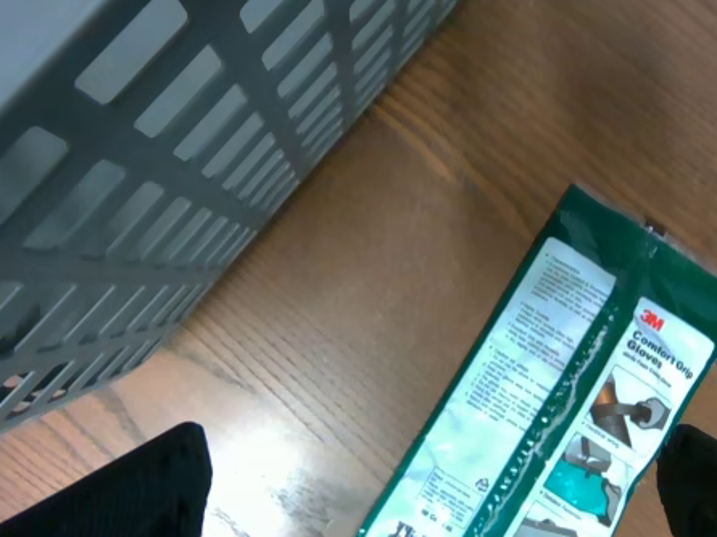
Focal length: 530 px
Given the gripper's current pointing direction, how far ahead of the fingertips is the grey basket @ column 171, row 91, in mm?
roughly 56 mm

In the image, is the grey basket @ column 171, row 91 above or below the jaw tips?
above

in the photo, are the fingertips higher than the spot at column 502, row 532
yes

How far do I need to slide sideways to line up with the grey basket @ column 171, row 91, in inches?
left: 2.3 in

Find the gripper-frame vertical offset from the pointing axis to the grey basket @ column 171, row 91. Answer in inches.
up: 2.2 in

